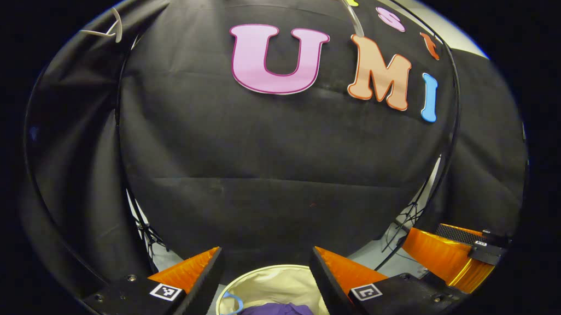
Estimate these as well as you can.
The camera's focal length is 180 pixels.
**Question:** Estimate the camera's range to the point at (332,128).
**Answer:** 520 millimetres

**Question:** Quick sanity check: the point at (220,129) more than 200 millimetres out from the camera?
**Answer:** Yes

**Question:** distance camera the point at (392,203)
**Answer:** 670 millimetres

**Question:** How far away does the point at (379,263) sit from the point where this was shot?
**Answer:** 853 millimetres

